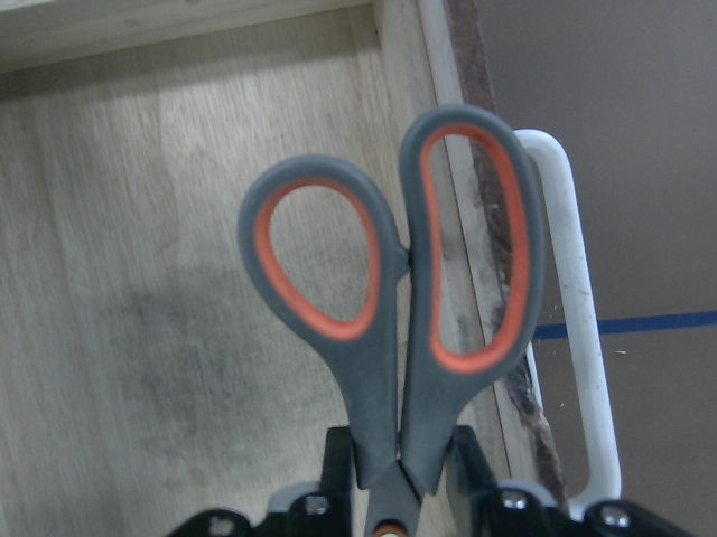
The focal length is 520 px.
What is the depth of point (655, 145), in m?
0.334
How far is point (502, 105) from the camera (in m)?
0.335
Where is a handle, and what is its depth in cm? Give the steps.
Location: (444, 379)
Opposite edges: (413, 298), (542, 297)
Size in the image = √((542 − 413)² + (298 − 297)²) = 129 px
Physical size ≈ 3.7 cm
Depth = focal length × physical size ÷ size in the image = 520 × 3.7 ÷ 129 = 14.9 cm
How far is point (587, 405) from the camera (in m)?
0.214
